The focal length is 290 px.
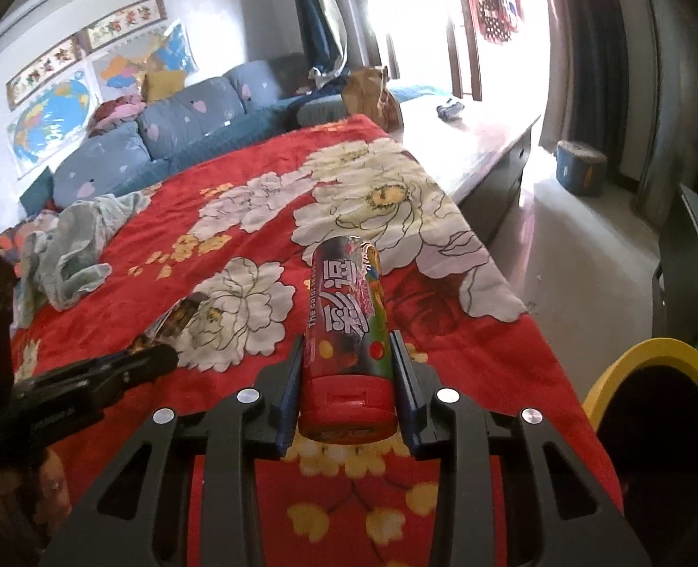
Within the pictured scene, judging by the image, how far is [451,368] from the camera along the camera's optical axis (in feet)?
0.45

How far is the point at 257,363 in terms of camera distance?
0.527ft

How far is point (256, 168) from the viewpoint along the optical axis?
1.373 feet

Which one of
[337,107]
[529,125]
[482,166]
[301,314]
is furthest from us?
[337,107]

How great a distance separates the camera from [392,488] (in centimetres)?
9.9

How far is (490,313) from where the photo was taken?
150 millimetres

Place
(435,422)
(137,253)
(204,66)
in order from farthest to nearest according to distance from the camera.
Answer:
(204,66) → (137,253) → (435,422)

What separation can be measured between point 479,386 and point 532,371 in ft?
0.10

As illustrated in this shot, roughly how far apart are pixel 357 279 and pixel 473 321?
78mm

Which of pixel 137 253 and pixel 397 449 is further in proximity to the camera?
pixel 137 253

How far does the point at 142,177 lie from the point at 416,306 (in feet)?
6.93

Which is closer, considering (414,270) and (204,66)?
(414,270)

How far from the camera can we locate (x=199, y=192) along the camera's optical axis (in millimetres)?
408

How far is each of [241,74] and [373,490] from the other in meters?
3.05

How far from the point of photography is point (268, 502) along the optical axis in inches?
3.94

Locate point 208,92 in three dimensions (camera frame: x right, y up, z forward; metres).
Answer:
(-1.262, 1.715, 1.917)

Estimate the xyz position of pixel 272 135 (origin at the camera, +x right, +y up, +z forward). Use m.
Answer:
(-0.551, 1.062, 1.805)

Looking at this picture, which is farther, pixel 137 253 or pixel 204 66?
pixel 204 66

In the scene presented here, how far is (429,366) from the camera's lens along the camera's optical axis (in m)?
0.10

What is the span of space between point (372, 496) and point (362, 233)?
0.600ft

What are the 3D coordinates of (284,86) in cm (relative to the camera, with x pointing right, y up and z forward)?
(-63.6, 196.0, 230.2)

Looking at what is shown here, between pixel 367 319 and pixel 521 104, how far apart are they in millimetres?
2609

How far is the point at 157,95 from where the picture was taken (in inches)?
67.56
